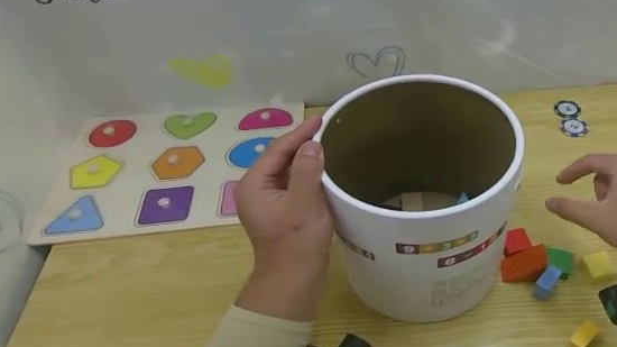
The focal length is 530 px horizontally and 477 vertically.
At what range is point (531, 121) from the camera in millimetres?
721

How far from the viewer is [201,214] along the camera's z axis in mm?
690

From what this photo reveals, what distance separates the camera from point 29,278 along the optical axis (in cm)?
68.8

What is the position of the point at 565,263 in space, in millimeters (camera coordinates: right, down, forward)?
(275, 111, 540)

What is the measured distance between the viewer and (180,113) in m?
0.814

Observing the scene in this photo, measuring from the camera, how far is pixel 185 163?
0.744 metres

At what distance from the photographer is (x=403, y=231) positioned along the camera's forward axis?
411 millimetres

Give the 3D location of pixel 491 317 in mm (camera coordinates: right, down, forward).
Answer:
(188, 167, 539)

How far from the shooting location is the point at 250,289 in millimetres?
446

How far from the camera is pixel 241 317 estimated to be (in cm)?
43.6

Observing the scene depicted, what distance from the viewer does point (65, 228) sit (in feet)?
2.348

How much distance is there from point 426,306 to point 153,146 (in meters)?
0.446

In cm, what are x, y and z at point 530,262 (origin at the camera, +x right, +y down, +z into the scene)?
(23.7, 10.9, 54.9)
